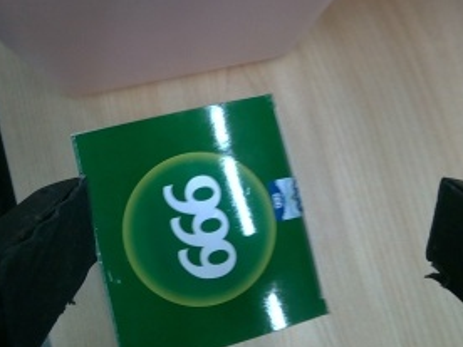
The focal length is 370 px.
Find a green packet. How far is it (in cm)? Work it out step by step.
Position in the image: (208, 272)
Endpoints: (170, 115), (227, 344)
Span in pixels = √((227 − 170)² + (344 − 115)²) = 236 px
True span ≈ 8.4 cm
Depth = focal length × true span ÷ span in pixels = 370 × 8.4 ÷ 236 = 13.2 cm
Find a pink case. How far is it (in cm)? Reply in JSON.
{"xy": [116, 27], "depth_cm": 14.3}
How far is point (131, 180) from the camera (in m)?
0.13
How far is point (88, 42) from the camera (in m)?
0.15
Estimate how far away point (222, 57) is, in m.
0.20
